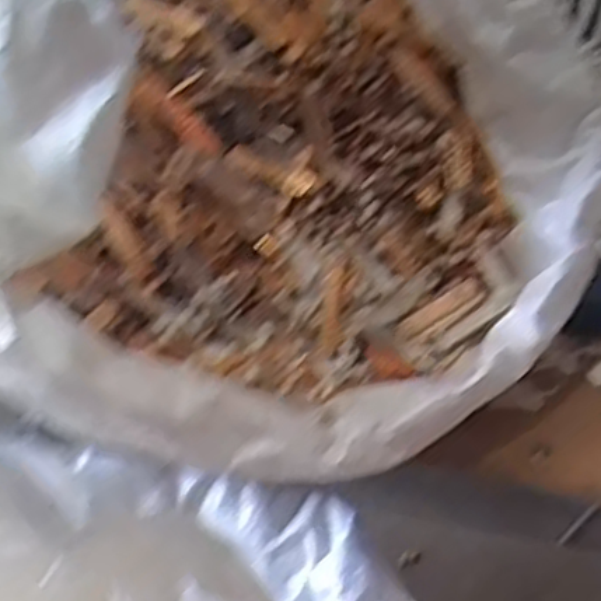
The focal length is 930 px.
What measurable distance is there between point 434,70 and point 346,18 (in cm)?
6.8

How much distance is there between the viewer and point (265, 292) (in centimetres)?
53.4

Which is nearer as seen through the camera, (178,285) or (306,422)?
(306,422)

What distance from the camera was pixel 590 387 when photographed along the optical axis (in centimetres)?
52.5

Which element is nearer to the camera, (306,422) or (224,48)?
(306,422)

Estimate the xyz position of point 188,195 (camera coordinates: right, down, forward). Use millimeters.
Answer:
(-68, -63, 570)

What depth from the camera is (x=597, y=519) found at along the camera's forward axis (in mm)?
482

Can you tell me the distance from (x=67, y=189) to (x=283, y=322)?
0.489ft

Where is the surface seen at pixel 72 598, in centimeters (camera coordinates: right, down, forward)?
(-14.2, 18.6, 57.0)

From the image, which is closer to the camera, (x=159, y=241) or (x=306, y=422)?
(x=306, y=422)

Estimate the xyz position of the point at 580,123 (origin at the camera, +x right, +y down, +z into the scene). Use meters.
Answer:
(0.162, -0.101, 0.547)

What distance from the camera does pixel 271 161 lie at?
2.000 ft

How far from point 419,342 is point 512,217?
0.10 meters

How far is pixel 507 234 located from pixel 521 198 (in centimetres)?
2.3

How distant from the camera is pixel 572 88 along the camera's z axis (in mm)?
543

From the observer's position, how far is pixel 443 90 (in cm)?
60.5

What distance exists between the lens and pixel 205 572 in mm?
592

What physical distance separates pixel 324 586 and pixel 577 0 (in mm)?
486

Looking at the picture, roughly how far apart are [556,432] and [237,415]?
0.597 feet

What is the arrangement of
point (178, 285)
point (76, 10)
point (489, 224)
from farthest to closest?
1. point (489, 224)
2. point (178, 285)
3. point (76, 10)

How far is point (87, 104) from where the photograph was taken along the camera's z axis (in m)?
0.45

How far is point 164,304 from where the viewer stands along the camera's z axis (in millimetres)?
511

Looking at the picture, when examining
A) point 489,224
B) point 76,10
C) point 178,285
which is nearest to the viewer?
point 76,10
